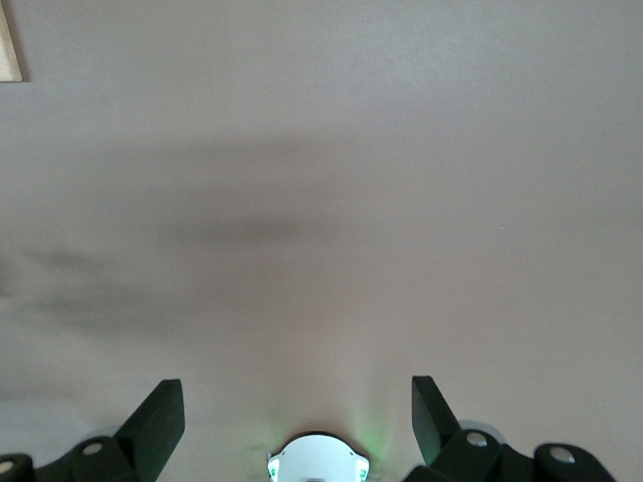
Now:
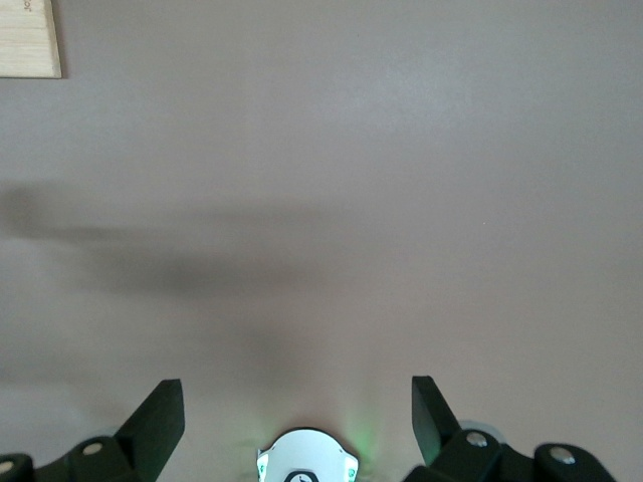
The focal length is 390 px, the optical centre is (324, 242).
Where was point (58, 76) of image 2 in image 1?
[18, 79]
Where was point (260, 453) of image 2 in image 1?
[271, 457]
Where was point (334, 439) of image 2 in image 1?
[344, 442]
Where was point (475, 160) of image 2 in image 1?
[491, 159]
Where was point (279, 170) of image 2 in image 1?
[276, 176]
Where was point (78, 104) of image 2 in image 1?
[46, 111]
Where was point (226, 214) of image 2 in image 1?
[220, 225]
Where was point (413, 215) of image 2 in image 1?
[422, 220]
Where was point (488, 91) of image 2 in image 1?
[507, 83]
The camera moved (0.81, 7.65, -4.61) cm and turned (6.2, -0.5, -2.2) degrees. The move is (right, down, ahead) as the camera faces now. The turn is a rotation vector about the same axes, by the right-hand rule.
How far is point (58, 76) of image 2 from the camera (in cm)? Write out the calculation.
Match in image 1: (18, 79)
Lens distortion: small
Without the rotation = (18, 79) rotated by (-6.2, 0.5, 2.2) degrees = (41, 117)
Shift in y = 117 - 76 = 41 px
Pixels from centre = 117 - 242 = -125 px
Depth = (focal length * move down - pixels from centre * move ahead) / shift = (390 * 7.65 - (-125) * (-4.61)) / 41 = (2983.5 - 576.25) / 41 = 2407.25 / 41 = 58.7 cm
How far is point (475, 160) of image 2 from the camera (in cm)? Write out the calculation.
Match in image 1: (491, 159)
Lens distortion: small
Without the rotation = (491, 159) rotated by (-6.2, 0.5, 2.2) degrees = (495, 208)
Shift in y = 208 - 160 = 48 px
Pixels from centre = 208 - 242 = -34 px
Depth = (focal length * move down - pixels from centre * move ahead) / shift = (390 * 7.65 - (-34) * (-4.61)) / 48 = (2983.5 - 156.74) / 48 = 2826.76 / 48 = 58.9 cm
